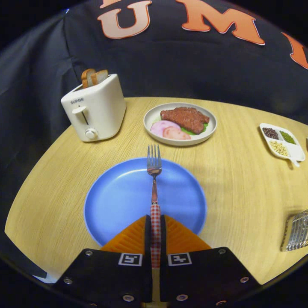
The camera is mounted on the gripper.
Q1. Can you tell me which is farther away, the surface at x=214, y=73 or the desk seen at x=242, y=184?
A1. Looks like the surface at x=214, y=73.

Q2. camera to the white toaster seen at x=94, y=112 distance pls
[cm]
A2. Depth: 30.2 cm.

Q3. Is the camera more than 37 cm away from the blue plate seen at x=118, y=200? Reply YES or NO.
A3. NO.

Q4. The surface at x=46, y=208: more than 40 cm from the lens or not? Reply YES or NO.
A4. NO.

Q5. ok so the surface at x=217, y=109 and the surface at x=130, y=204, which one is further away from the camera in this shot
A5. I'd go with the surface at x=217, y=109.

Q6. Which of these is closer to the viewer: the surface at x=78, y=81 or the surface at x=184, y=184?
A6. It looks like the surface at x=184, y=184 is nearer.

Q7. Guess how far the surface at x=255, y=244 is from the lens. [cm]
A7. 14.1 cm from the camera.

